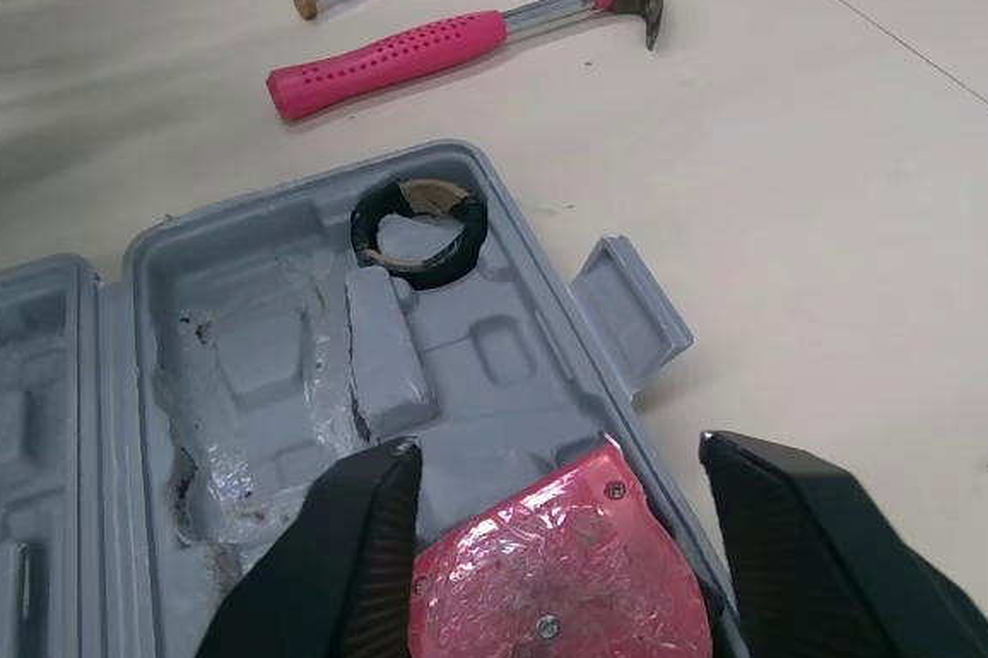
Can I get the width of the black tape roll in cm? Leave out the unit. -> 4.5
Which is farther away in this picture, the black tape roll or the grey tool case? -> black tape roll
